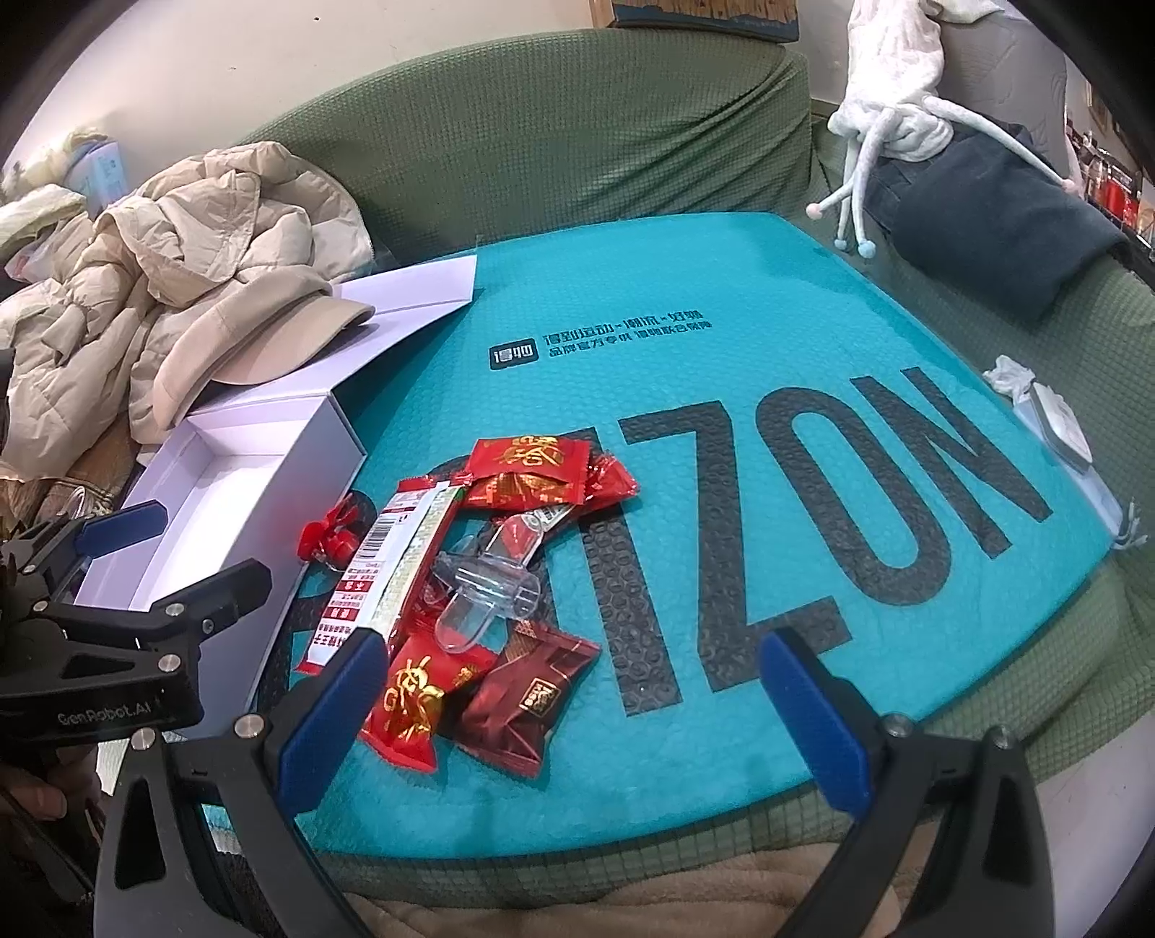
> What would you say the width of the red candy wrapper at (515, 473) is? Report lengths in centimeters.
approximately 4.3 centimeters
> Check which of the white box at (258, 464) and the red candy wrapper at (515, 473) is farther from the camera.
the white box
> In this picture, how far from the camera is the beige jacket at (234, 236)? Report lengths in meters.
approximately 0.391 meters
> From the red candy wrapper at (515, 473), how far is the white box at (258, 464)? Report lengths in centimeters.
approximately 24.7 centimeters
